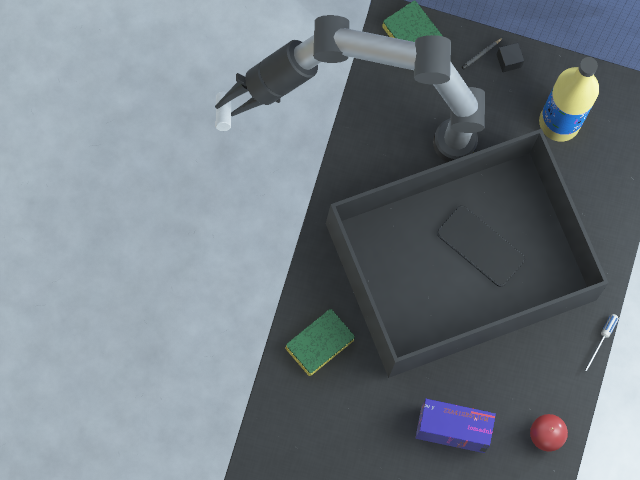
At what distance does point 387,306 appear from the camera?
4.390m

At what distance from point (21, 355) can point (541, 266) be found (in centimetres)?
121.4

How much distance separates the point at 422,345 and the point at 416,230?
21.0 centimetres

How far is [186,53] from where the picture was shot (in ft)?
17.355

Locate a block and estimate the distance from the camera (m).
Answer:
[510, 57], 4.498 m

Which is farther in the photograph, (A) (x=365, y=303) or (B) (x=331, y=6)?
(B) (x=331, y=6)

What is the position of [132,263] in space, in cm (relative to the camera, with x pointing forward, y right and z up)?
(515.6, -38.8, -4.9)

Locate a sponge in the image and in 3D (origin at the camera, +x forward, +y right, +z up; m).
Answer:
(320, 342), at (4.338, 0.001, -0.179)

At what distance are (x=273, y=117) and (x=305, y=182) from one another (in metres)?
0.158

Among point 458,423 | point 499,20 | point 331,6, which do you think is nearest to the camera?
point 458,423

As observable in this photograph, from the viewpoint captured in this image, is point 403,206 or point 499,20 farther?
point 499,20

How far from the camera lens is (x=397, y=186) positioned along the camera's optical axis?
434.6 cm

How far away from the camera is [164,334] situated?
201.57 inches

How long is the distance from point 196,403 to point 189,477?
154mm

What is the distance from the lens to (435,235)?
14.540 feet

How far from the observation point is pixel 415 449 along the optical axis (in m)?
4.327

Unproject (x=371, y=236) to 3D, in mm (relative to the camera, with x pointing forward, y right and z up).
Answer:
(4423, 91, 6)

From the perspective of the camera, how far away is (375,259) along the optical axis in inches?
173.69

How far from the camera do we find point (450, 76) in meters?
4.106
